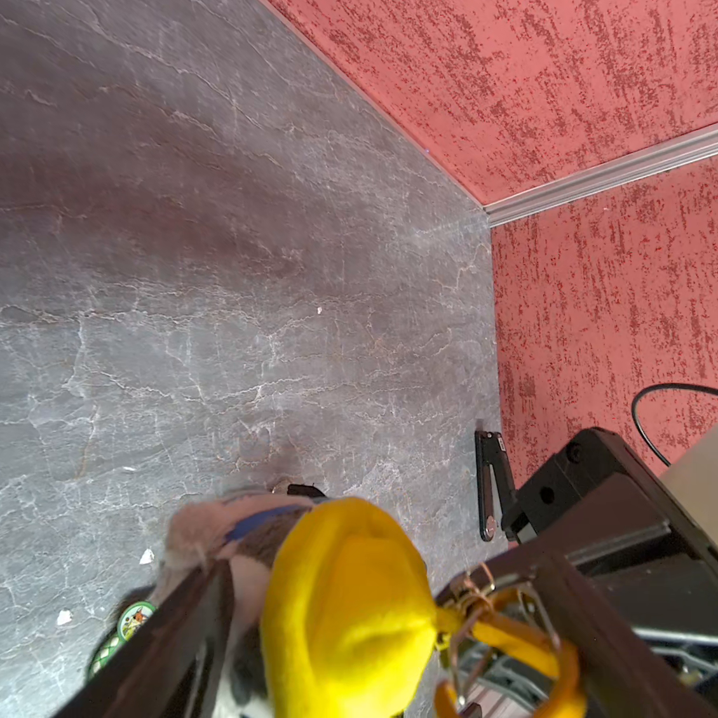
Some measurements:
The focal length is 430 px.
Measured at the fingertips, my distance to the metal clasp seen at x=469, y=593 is 2.4 cm.
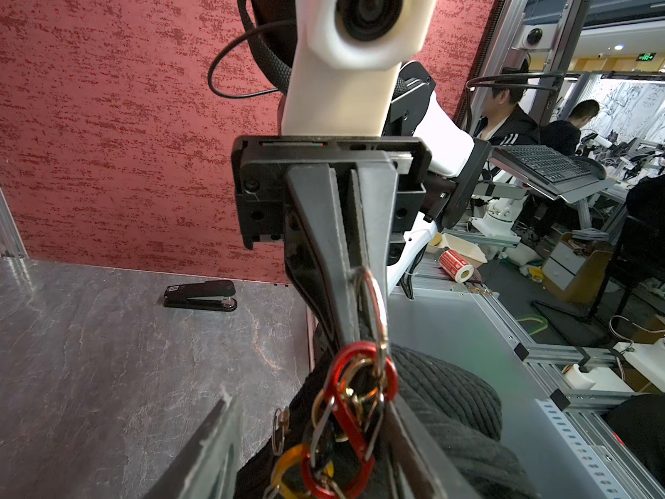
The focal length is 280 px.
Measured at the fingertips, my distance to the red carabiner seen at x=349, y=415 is 1.5 cm.
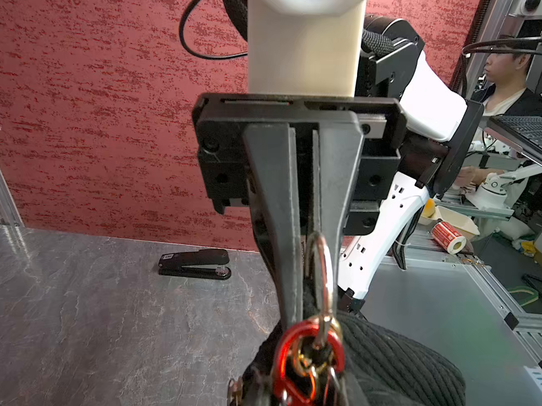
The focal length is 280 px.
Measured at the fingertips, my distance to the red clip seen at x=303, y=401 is 1.4 cm.
